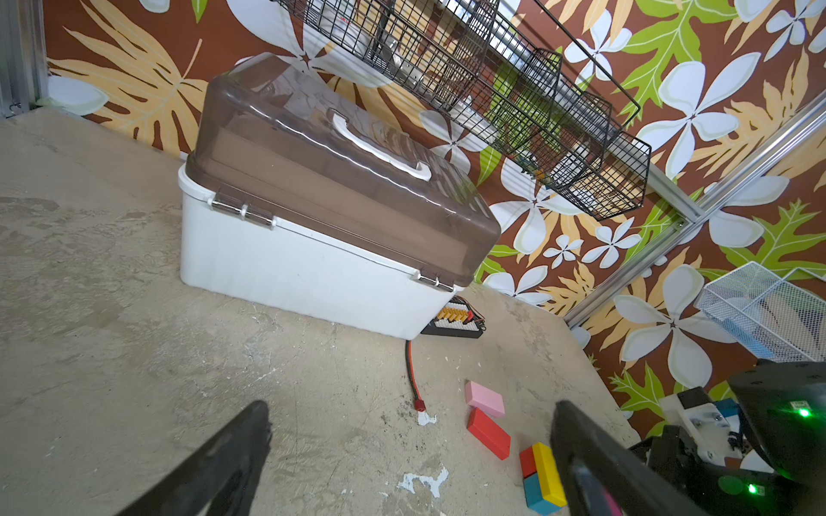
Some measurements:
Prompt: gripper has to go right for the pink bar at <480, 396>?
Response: yes

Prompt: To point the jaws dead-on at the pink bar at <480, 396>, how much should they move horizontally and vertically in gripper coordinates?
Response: 10.7 cm to the right; 28.1 cm down

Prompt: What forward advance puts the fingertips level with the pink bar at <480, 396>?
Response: approximately 23.4 cm

